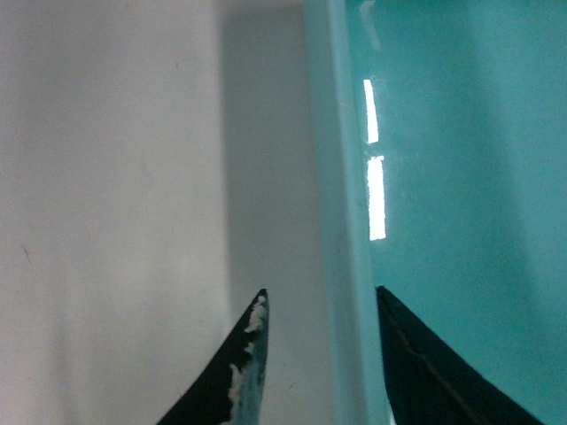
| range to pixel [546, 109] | 0.178 m. |
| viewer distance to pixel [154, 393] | 0.146 m. |
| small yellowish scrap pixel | Not in view. |
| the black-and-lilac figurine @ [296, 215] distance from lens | Not in the image. |
